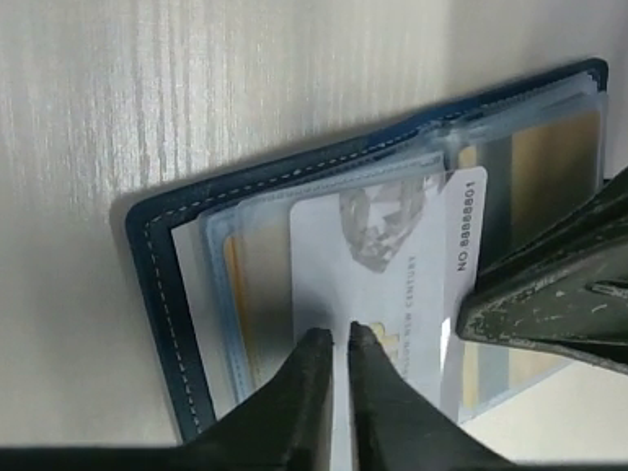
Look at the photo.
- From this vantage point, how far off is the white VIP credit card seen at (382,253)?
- approximately 15.7 cm
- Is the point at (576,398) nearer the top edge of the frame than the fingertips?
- no
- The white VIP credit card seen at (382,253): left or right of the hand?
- right
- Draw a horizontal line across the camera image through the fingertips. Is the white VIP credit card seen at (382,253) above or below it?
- above
